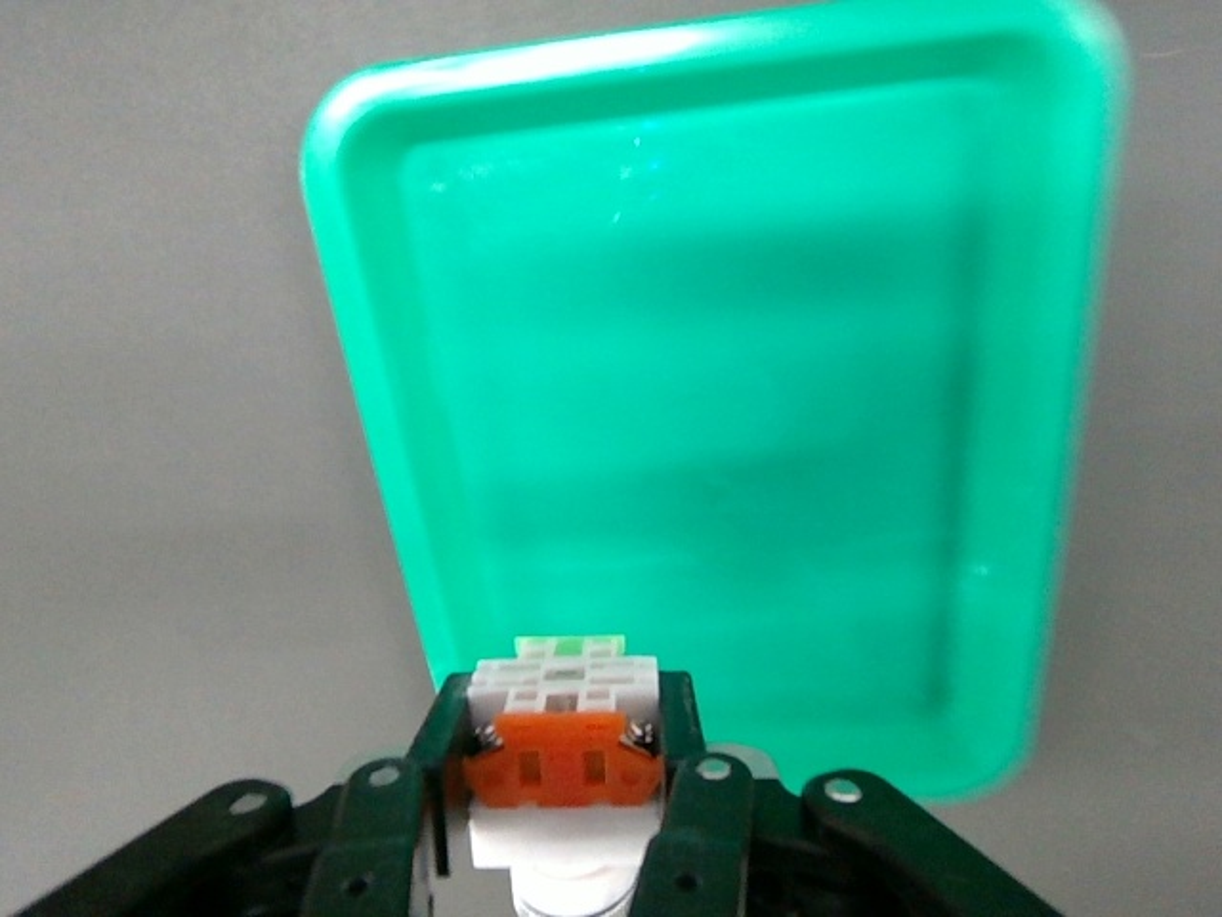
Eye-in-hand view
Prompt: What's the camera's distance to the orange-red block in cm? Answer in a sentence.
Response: In this image, the depth of the orange-red block is roughly 12.5 cm.

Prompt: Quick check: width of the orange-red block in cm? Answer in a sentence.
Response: The span of the orange-red block from edge to edge is 1.7 cm.

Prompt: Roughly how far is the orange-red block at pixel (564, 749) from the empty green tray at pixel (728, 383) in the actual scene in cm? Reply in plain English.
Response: Straight-line distance, the orange-red block to the empty green tray: 19.8 cm.

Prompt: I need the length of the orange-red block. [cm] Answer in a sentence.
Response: End to end, the orange-red block spans about 3.5 cm.

